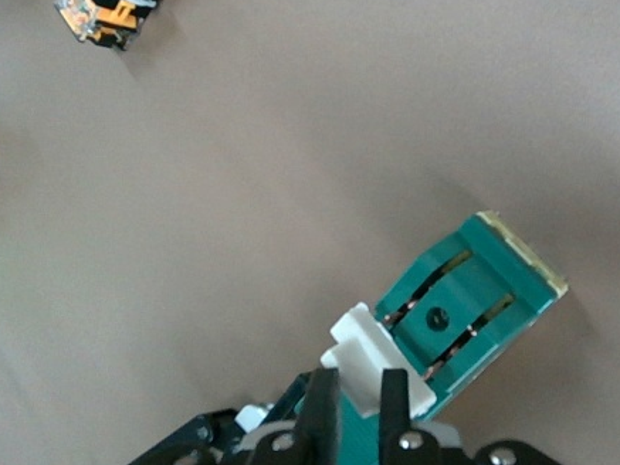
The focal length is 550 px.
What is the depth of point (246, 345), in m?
0.289
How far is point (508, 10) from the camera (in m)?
0.223
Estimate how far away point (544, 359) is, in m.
0.220
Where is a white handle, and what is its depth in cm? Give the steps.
Position in the image: (372, 359)
Opposite edges: (343, 393), (400, 351)
Apparent size = √((400 - 343)² + (393 - 351)²) = 71 px
Physical size ≈ 2.1 cm
Depth = focal length · physical size / apparent size = 550 · 2.1 / 71 = 16.3 cm
